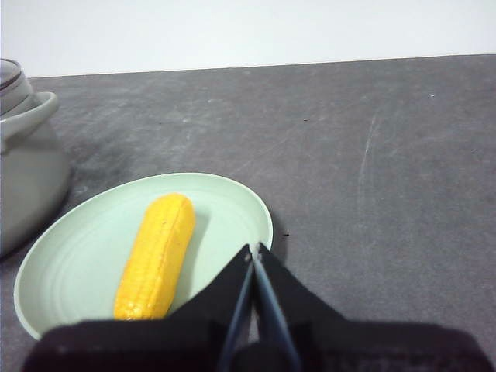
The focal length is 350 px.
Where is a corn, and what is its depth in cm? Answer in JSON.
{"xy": [149, 282], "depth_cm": 23.5}
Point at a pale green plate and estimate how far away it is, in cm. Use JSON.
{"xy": [67, 278], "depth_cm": 28.7}
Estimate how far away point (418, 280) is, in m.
0.259
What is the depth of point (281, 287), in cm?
9.4
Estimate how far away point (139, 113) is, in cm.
59.9
